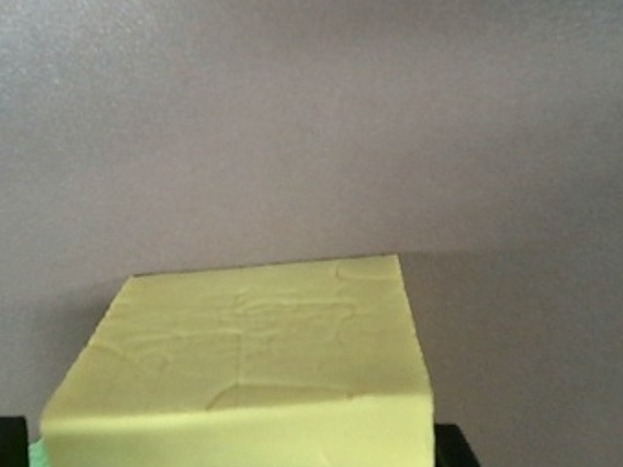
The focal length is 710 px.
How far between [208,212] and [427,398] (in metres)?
0.07

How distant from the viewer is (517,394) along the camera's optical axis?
7.13 inches

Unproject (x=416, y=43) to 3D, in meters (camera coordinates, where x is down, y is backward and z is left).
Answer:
(-0.041, -0.152, -0.022)

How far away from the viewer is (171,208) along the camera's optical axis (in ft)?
0.54

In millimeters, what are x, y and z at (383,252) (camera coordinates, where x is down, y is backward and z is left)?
(4, -169, -17)

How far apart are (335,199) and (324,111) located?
0.02m

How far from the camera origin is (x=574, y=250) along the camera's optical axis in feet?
0.55

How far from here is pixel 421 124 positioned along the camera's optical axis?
158mm

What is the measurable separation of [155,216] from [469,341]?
8.1 cm

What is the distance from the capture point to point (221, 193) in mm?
163

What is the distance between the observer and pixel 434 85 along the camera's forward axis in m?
0.15

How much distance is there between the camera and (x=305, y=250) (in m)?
0.17

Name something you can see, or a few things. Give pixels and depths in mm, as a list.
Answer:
- yellow block (249, 462): 116 mm

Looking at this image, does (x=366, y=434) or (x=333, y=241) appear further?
(x=333, y=241)

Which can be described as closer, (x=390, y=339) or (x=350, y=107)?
(x=390, y=339)

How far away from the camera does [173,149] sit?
16.0 cm

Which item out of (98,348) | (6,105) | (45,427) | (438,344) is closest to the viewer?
(45,427)

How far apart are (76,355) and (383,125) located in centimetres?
9.5
